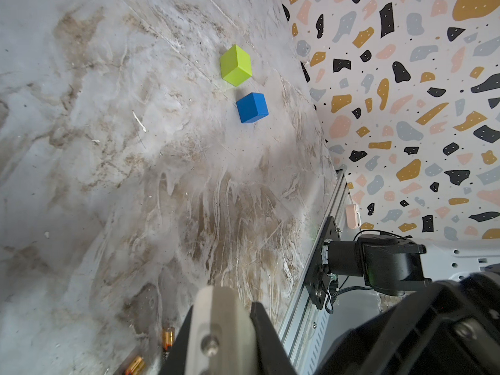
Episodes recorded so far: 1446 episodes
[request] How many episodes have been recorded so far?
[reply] 1446 episodes
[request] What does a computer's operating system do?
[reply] It manages the computer's hardware and lets other programs run on it.
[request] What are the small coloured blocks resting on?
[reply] A marbled grey and brown surface
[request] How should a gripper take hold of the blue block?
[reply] Squarely, by two opposite sides
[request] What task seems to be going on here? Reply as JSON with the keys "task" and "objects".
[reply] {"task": "picking up or stacking blocks", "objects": ["lime green cube", "blue cube"]}
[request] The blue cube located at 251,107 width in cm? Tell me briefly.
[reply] The blue cube located at 251,107 has a width of 4.0cm.
